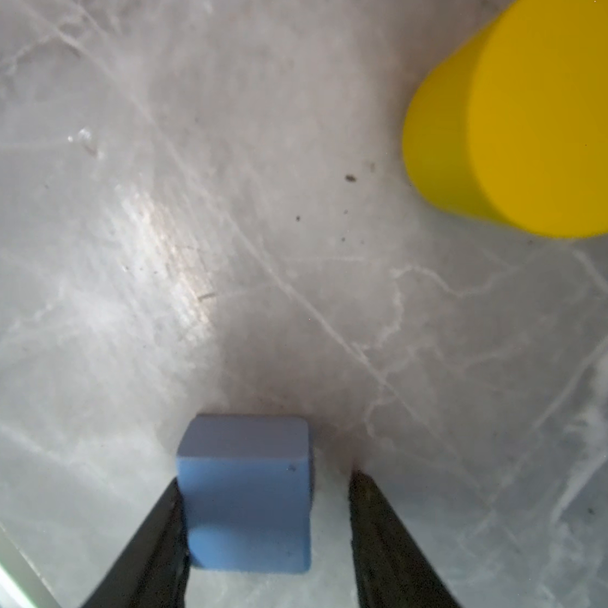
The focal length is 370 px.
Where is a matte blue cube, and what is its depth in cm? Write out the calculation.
Pixel: (244, 457)
Edges: (181, 494), (311, 494)
Span in pixels = 311 − 181 = 130 px
Real span ≈ 2.8 cm
Depth = focal length × real span / span in pixels = 370 × 2.8 / 130 = 8.0 cm
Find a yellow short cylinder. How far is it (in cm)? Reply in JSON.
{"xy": [560, 126], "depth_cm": 4.5}
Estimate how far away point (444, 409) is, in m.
0.089
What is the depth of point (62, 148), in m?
0.081
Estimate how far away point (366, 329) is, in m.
0.085
